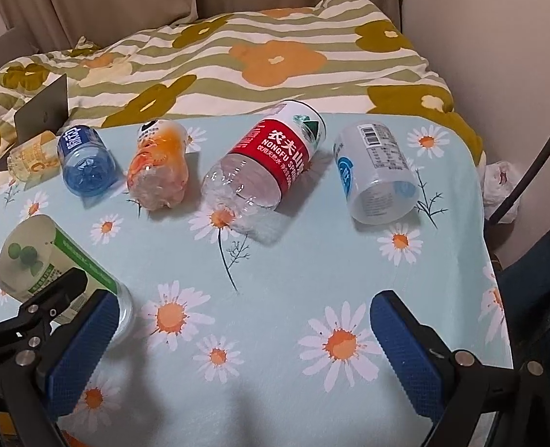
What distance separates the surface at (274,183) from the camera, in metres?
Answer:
0.237 m.
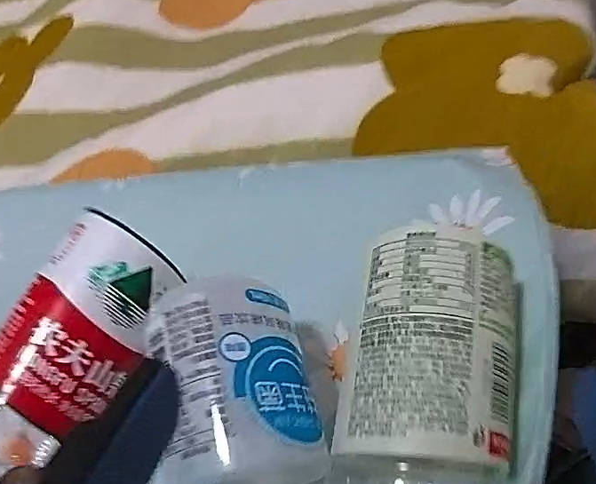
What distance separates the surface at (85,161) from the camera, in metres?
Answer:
0.503 m.
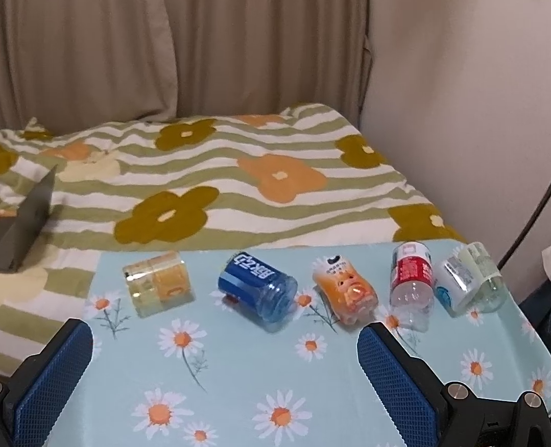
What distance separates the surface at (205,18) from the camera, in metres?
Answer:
1.230 m.
